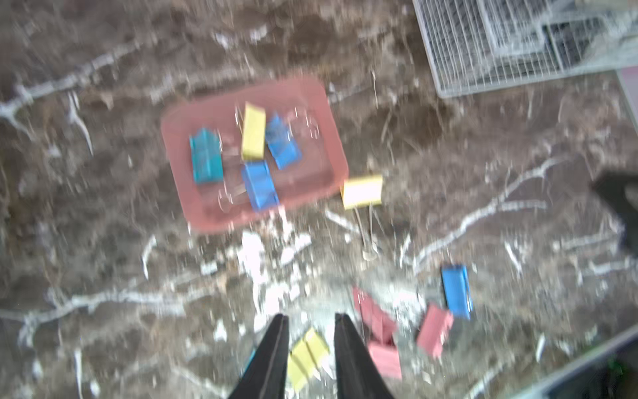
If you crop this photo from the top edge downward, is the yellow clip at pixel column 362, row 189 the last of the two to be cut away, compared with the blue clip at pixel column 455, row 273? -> no
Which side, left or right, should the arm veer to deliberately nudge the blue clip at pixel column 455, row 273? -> right
